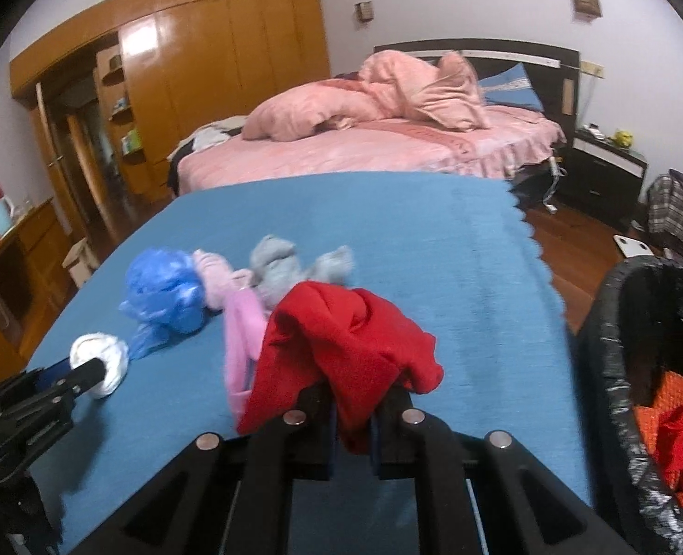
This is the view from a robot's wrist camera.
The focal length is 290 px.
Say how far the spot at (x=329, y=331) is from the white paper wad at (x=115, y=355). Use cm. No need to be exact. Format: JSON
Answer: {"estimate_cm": 21}
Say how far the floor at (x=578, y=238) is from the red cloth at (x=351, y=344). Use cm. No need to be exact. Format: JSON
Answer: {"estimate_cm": 155}
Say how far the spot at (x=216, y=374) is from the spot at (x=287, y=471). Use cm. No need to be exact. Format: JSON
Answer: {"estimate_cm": 14}
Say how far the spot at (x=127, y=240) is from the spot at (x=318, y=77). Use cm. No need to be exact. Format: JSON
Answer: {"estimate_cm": 351}
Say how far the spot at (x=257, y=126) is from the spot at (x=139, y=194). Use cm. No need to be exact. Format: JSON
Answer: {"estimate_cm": 235}
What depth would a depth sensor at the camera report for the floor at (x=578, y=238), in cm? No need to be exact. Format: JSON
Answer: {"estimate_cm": 105}
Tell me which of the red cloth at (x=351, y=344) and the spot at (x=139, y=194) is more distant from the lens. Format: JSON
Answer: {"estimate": "spot at (x=139, y=194)"}
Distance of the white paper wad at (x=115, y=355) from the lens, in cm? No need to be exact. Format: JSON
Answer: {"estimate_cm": 17}
